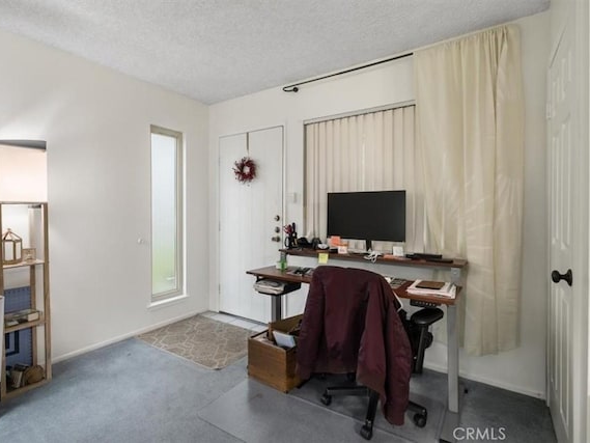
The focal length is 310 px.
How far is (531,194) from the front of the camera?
7.51ft

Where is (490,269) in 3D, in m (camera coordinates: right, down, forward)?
(1.43, 0.35, 2.29)

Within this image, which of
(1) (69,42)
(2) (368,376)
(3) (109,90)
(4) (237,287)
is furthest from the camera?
(4) (237,287)

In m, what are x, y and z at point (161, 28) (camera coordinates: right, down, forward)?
(-1.03, -1.49, 2.41)

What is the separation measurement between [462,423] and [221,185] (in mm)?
3409

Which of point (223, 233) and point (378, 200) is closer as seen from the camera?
point (378, 200)

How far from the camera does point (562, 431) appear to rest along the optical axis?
171 centimetres

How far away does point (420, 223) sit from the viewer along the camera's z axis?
8.92 feet

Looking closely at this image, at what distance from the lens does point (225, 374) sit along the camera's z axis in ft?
8.55

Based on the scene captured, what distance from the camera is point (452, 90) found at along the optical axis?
2.45 meters

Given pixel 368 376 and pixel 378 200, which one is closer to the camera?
pixel 368 376

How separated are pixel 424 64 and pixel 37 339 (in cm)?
397

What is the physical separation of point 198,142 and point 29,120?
1.75 meters

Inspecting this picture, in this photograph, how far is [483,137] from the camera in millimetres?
2323

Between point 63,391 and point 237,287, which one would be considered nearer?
point 63,391

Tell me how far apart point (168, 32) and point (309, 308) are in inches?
93.3

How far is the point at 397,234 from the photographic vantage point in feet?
8.40

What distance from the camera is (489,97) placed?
2.30 m

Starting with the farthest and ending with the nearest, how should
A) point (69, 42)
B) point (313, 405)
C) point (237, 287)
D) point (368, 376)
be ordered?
1. point (237, 287)
2. point (69, 42)
3. point (313, 405)
4. point (368, 376)

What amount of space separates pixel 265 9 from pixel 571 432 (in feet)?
9.80

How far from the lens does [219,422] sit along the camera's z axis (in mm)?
2008

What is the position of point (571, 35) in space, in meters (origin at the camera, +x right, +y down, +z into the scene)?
(1.30, -0.87, 1.48)

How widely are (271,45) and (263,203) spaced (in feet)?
5.48
